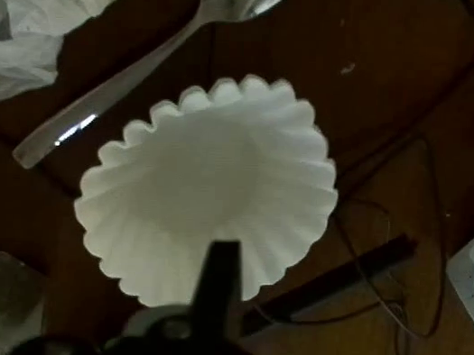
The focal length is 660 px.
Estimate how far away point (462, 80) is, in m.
0.46
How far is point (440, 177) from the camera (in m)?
0.50
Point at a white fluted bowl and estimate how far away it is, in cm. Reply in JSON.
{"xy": [217, 173], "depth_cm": 44.1}
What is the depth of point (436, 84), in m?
0.46
